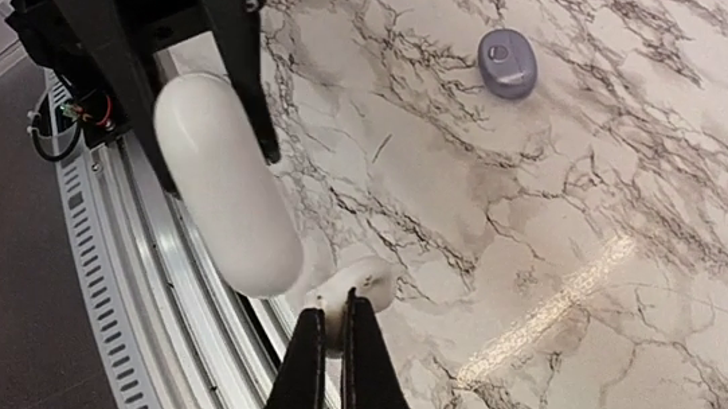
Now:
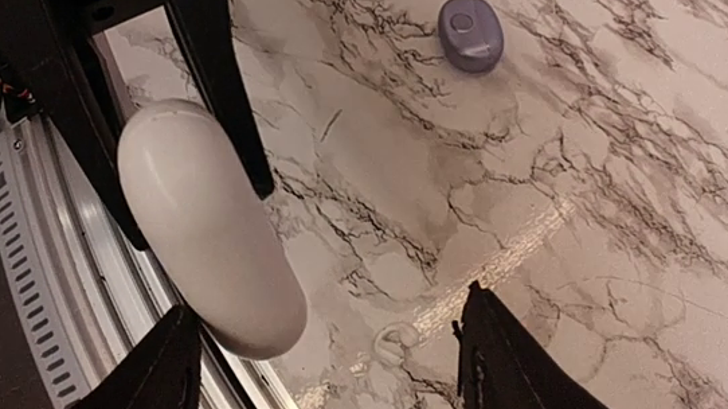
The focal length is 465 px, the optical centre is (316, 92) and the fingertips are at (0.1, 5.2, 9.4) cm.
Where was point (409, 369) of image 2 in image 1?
[447, 367]
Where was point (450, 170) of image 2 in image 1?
[488, 186]
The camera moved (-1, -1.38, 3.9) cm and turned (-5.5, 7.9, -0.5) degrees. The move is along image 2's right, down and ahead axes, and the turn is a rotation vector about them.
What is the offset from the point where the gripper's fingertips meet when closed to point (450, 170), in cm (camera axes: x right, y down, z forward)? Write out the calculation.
Match in image 1: (488, 186)
Lens distortion: too large to triangulate
Estimated depth: about 30.1 cm
Right of the camera: about 9.0 cm
Down from the camera: about 5.2 cm
From the fingertips = (right, down, depth) - fingertips = (9.0, 5.2, 30.1) - (0.1, 5.2, 9.4) = (8.9, 0.0, 20.7) cm
Between the fingers? no
